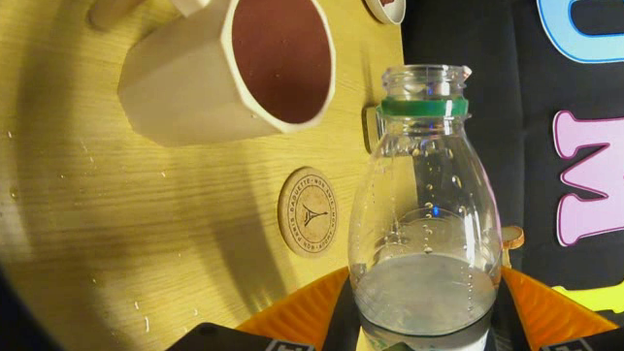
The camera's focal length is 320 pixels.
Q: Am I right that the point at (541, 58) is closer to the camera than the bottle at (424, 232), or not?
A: no
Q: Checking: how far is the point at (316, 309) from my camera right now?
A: Roughly 11.6 cm from the viewpoint.
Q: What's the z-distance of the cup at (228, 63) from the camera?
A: I'd estimate 10.0 cm.
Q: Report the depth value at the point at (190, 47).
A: The camera is 11.0 cm from the point at (190, 47).
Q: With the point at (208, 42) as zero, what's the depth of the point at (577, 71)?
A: 35.9 cm more distance.
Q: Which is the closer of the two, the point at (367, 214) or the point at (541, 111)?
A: The point at (367, 214) is in front.
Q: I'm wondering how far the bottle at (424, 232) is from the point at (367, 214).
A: They're about 2.1 cm apart.
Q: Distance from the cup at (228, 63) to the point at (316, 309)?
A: Close to 10.5 cm.
